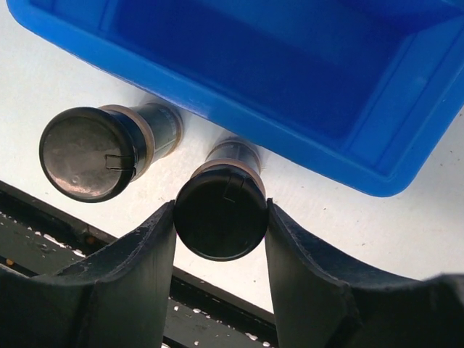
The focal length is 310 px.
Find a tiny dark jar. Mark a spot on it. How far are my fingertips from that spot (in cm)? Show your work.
Where the fingertips would meet: pixel (220, 209), depth ≈ 14.9 cm
Tiny dark jar: pixel (221, 227), depth ≈ 13.1 cm
Forward = object depth - fingertip depth = 13.1 - 14.9 = -1.8 cm
Right of the fingertips ≈ 0.1 cm
Down from the fingertips ≈ 0.5 cm
Total distance = √(forward² + right² + down²) = √((-1.8)² + 0.1² + 0.5²) = 1.9 cm
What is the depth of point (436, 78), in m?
0.139
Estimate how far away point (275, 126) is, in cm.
13.9
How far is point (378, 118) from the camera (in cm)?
18.1
